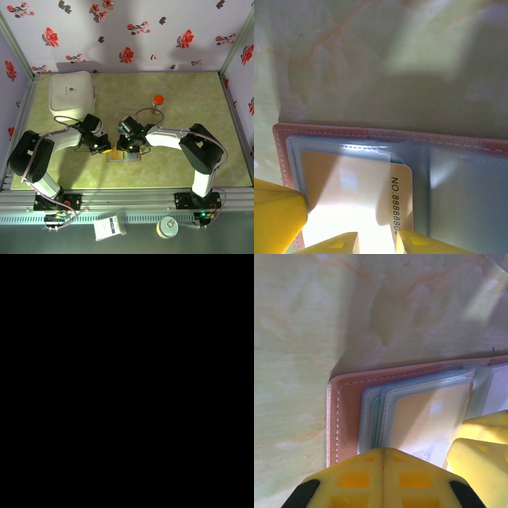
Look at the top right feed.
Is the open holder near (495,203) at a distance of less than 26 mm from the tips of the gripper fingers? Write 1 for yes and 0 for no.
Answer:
0
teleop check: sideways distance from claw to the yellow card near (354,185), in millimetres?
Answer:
10 mm left
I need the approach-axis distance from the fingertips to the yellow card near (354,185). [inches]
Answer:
Approx. 0.7 in
